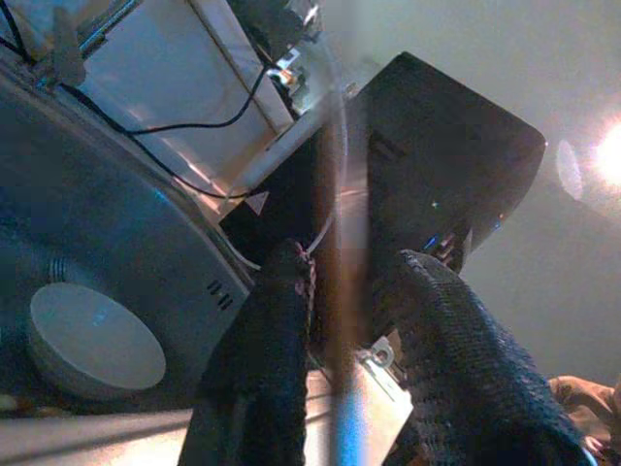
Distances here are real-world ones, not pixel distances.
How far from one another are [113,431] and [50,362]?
11.47 inches

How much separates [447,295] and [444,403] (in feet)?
0.068

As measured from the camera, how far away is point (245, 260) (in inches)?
23.05

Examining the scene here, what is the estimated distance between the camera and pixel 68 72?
0.385 metres

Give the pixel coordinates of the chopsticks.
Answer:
[340,321]

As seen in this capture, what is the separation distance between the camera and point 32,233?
47.2 centimetres

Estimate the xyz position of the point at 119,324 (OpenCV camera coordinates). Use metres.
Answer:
(-0.235, 0.111, 0.466)

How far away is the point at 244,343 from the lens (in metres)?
0.067

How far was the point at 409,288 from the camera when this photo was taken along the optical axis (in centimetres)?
8.3

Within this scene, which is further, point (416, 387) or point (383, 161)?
point (383, 161)

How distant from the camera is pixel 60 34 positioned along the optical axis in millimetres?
373

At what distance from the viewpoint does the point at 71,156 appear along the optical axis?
0.452 m

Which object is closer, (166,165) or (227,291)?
(227,291)

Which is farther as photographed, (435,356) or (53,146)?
(53,146)

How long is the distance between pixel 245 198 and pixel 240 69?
0.200 metres

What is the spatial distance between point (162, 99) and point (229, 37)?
0.441 ft

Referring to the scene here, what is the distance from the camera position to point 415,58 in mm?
655

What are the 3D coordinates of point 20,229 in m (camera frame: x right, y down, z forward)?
(-0.352, -0.003, 0.462)
